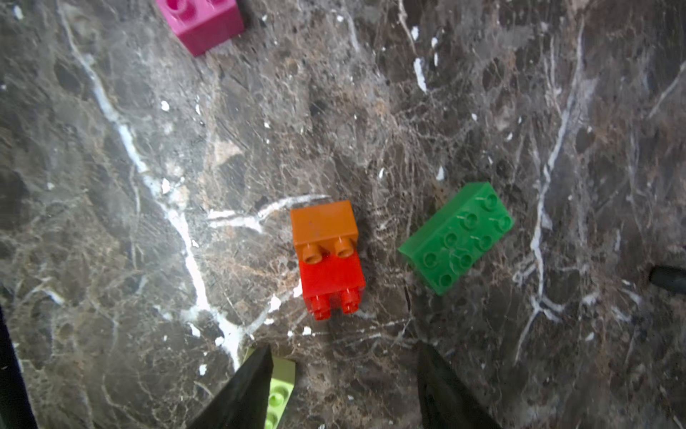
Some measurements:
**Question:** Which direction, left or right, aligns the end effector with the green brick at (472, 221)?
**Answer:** right

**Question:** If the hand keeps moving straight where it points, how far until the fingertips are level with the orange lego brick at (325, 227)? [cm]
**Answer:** 4.2 cm

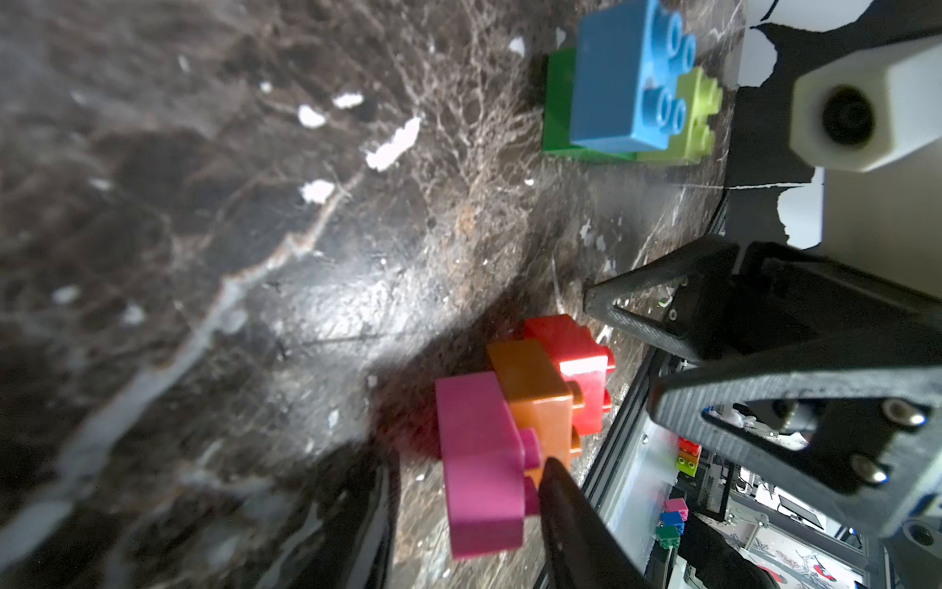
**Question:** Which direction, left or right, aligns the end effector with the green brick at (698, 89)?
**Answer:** right

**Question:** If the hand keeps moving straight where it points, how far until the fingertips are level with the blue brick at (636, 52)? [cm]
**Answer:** 3.9 cm

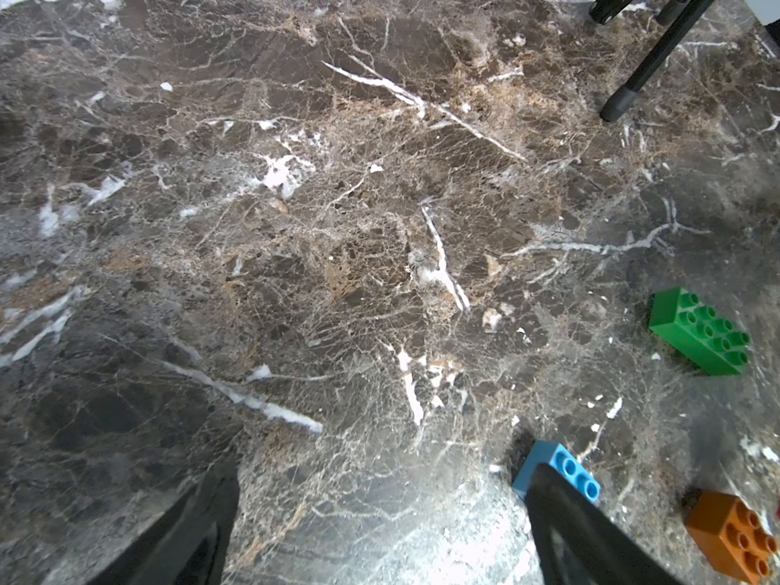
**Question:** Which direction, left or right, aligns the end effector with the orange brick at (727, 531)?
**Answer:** right

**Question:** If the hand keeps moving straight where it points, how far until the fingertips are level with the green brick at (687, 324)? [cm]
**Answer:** 13.8 cm

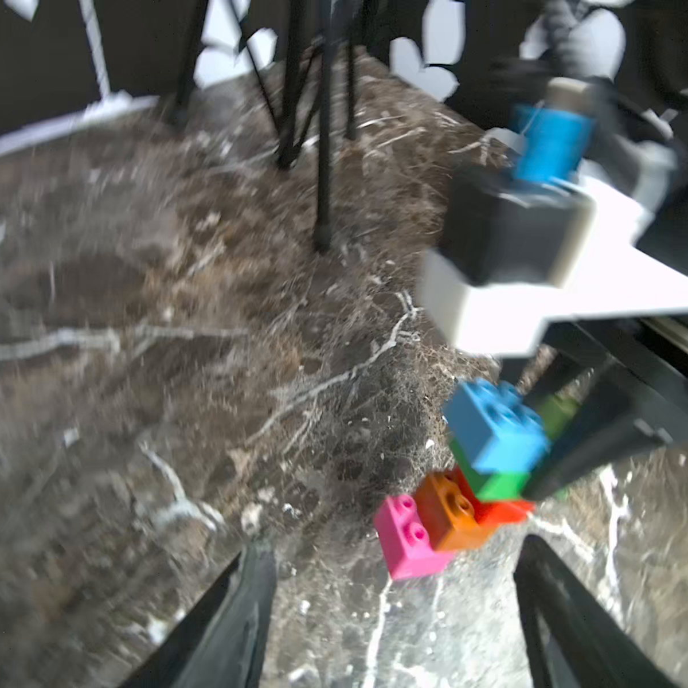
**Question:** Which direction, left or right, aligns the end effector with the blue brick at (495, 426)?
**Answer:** right

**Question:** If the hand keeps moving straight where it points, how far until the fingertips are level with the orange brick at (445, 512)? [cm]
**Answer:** 6.9 cm

